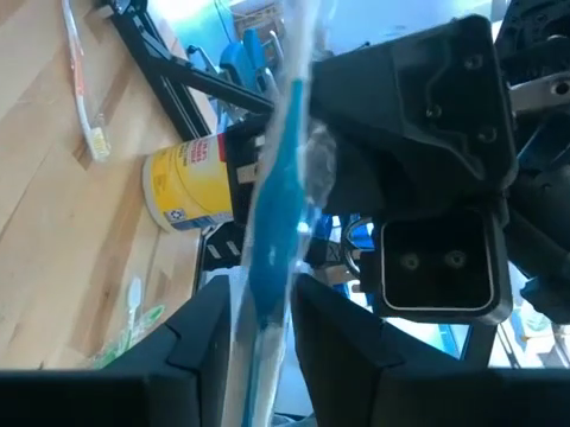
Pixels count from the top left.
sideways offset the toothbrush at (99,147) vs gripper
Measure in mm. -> left: 138 mm
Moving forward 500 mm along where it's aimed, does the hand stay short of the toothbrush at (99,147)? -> nope
